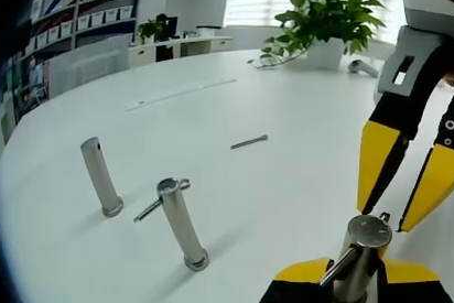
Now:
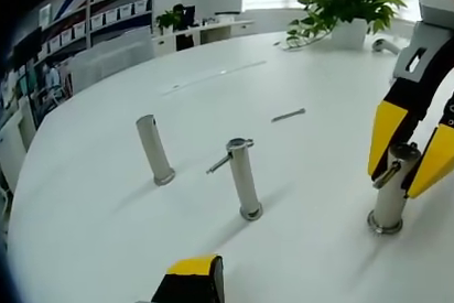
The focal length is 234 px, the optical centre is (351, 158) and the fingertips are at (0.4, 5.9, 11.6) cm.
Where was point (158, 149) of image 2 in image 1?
[103, 177]
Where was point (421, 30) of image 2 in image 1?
[408, 36]
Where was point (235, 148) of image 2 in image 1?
[165, 191]
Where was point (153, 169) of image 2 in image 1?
[100, 198]
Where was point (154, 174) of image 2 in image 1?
[102, 204]
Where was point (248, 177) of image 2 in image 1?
[186, 223]
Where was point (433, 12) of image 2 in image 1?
[422, 15]
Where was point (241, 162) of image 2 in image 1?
[177, 206]
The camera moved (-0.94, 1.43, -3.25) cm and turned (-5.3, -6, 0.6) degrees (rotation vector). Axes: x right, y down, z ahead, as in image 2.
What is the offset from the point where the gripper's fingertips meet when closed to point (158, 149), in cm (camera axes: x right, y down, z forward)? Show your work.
Match in image 1: (103, 177)
Lens distortion: too large to triangulate
Depth ~ 15.8 cm
Right of the camera ~ -17.5 cm
Down from the camera ~ -0.7 cm
From the fingertips = (right, down, depth) - fingertips = (-17.5, -0.7, 15.8) - (0.4, 5.9, 11.6) = (-17.9, -6.6, 4.2) cm
Between the fingers? no
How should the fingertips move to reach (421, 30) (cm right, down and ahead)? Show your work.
Match in image 1: (408, 36)
Lens distortion: too large to triangulate
Depth ~ 15.7 cm
Right of the camera ~ 5.5 cm
Down from the camera ~ -10.0 cm
From the fingertips = (right, down, depth) - fingertips = (5.5, -10.0, 15.7) - (0.4, 5.9, 11.6) = (5.1, -15.9, 4.1) cm
Between the fingers? no
